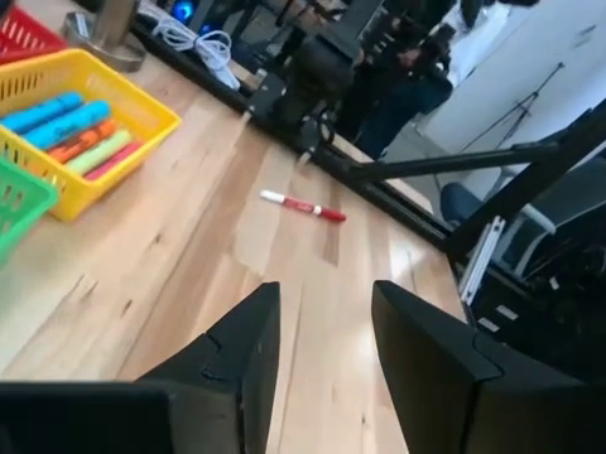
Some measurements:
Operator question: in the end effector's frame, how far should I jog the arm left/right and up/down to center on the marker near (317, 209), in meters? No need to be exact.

0.02 m right, then 0.10 m down.

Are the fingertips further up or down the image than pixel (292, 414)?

Up.

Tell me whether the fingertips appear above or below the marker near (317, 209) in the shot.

Below.

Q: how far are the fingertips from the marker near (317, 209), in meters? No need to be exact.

0.43 m.

